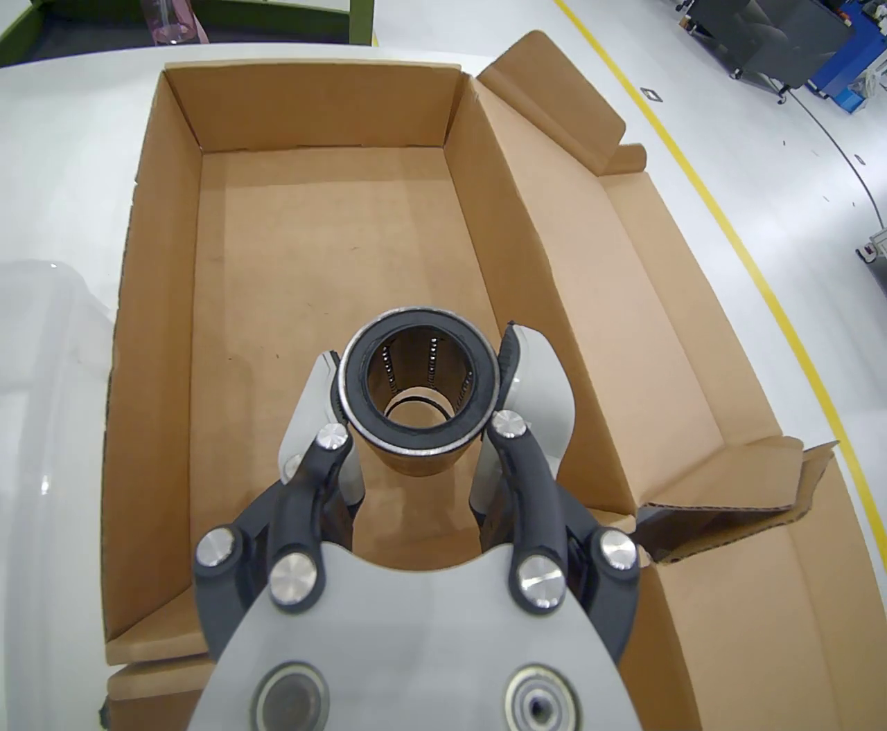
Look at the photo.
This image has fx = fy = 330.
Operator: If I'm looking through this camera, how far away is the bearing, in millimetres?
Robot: ~103 millimeters
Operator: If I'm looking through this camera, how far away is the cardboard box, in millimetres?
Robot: ~246 millimeters
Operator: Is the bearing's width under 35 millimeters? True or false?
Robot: False
